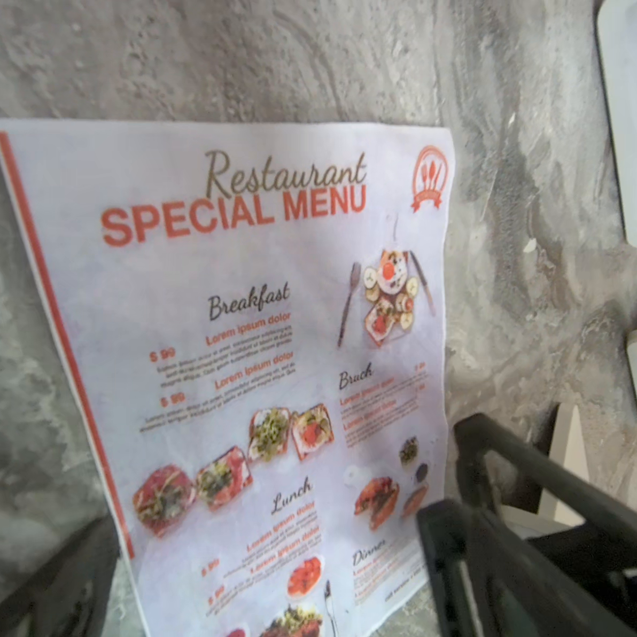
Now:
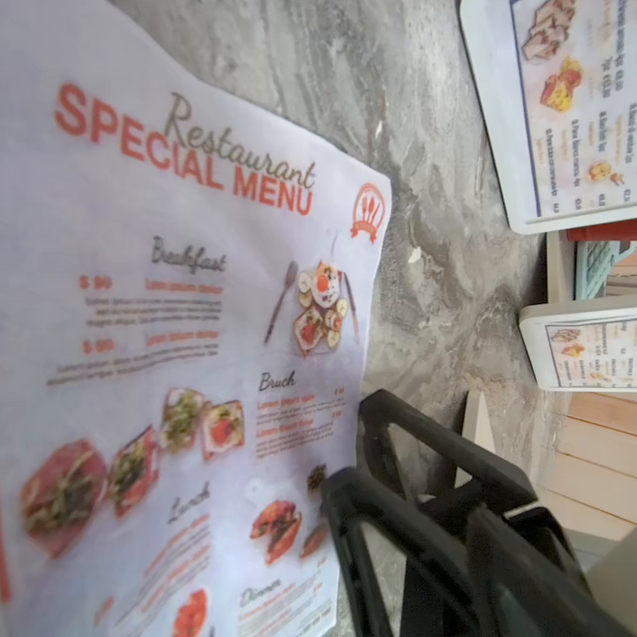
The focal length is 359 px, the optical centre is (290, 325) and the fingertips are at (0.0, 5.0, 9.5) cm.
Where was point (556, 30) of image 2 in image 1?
out of view
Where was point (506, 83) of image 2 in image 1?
out of view
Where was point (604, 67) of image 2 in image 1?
out of view
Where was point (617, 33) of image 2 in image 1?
out of view
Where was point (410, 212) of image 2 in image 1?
[530, 203]
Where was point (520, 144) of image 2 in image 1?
out of view
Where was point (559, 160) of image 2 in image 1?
out of view
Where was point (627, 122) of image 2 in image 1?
out of view
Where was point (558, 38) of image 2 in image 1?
out of view
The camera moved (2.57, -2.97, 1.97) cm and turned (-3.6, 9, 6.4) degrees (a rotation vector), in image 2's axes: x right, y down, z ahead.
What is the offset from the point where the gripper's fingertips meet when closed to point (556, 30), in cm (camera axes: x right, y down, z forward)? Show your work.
Match in image 1: out of view, so can't triangulate
Depth: about 16.5 cm
Right of the camera: about 12.3 cm
Down from the camera: about -12.7 cm
Offset = (right, down, depth) - fingertips = (12.3, -12.7, 16.5) - (0.0, 5.0, 9.5) = (12.3, -17.7, 7.0) cm
Between the fingers? no
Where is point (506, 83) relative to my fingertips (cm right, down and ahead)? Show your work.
Match in image 1: out of view, so can't triangulate
Depth: about 18.8 cm
Right of the camera: about 11.4 cm
Down from the camera: about -11.9 cm
Offset = (right, down, depth) - fingertips = (11.4, -11.9, 18.8) - (0.0, 5.0, 9.5) = (11.4, -16.9, 9.3) cm
Between the fingers? no
